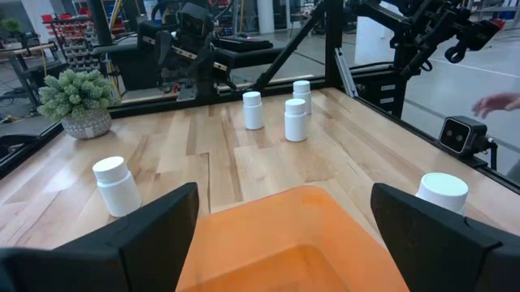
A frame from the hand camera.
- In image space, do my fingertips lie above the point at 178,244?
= yes
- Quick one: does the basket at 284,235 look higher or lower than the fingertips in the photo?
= lower
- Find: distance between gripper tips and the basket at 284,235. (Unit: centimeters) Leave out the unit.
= 19
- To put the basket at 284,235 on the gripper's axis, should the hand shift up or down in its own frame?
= down
